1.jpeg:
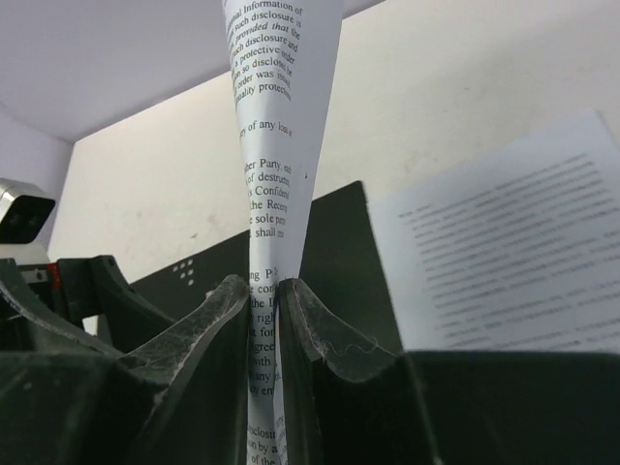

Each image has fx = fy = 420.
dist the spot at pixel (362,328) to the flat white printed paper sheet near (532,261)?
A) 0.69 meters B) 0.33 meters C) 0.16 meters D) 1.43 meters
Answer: C) 0.16 meters
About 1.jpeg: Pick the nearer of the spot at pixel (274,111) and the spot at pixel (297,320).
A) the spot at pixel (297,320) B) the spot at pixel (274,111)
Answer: A) the spot at pixel (297,320)
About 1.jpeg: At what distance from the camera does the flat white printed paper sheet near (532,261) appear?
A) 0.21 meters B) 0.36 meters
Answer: B) 0.36 meters
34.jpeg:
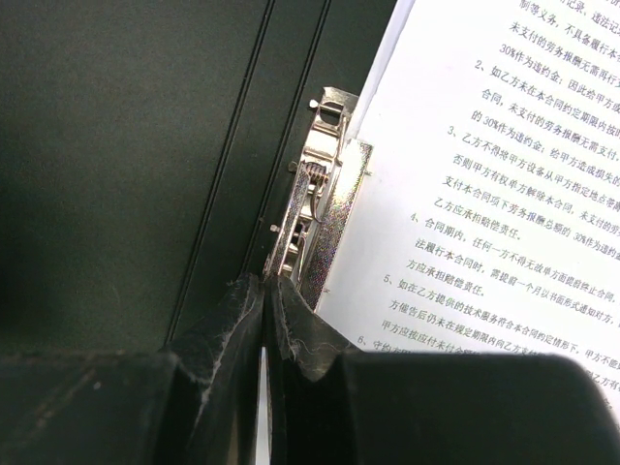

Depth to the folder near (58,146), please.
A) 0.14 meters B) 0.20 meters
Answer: A) 0.14 meters
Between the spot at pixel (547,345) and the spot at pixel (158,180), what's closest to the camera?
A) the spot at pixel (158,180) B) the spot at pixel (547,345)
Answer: A) the spot at pixel (158,180)
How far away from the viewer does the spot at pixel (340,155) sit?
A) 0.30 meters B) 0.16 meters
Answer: B) 0.16 meters
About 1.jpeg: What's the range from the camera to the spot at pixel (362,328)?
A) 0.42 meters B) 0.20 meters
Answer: A) 0.42 meters
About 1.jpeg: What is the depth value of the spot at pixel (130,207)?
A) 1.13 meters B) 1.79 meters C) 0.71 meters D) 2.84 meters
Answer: C) 0.71 meters
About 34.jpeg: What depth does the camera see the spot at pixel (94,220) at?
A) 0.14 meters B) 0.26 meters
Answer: A) 0.14 meters
